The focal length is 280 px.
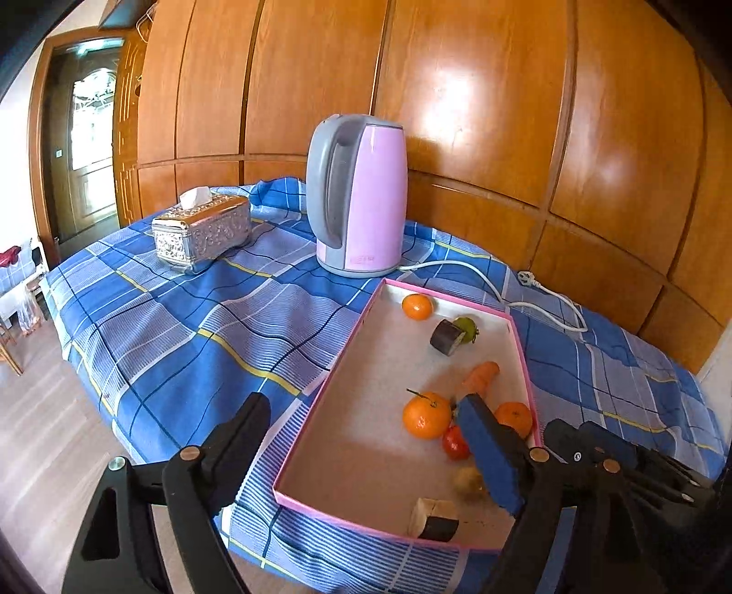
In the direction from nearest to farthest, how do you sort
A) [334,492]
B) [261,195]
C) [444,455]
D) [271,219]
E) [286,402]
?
[334,492]
[444,455]
[286,402]
[271,219]
[261,195]

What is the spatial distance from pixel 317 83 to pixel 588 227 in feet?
2.197

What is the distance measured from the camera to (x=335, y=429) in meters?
0.212

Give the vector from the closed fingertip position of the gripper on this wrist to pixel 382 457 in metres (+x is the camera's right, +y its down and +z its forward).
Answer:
(0.015, 0.073, 0.068)

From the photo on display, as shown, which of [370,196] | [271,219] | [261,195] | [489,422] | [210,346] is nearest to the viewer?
[489,422]

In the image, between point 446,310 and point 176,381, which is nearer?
point 176,381

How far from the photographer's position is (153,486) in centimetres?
5.5

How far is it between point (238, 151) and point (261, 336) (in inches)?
25.26

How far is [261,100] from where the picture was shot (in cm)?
53.3

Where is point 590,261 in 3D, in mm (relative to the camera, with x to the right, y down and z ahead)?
(486, -122, 446)

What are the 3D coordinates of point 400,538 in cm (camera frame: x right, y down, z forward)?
(2.1, 12.7, 12.4)

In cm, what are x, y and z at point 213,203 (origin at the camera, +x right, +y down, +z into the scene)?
(-26.5, -20.2, 41.5)

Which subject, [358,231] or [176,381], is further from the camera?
[358,231]

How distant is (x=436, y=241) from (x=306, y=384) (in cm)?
42.7

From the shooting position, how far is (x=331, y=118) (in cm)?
27.6

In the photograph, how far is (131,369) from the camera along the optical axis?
223mm

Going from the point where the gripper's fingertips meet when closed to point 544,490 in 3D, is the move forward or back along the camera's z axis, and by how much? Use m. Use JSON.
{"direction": "back", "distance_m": 0.079}

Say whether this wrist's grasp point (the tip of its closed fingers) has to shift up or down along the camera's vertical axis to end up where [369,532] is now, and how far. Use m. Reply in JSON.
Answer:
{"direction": "down", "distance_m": 0.091}

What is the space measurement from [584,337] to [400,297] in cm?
35.2

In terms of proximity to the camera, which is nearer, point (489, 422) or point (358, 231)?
point (489, 422)

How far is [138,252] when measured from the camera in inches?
17.86

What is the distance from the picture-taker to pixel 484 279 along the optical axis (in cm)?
49.6

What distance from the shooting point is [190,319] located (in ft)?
1.020

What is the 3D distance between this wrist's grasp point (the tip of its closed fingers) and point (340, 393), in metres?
0.116

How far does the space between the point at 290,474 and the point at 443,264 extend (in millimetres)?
448

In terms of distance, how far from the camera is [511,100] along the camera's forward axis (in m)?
0.357

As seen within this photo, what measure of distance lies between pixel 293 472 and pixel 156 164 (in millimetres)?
1238
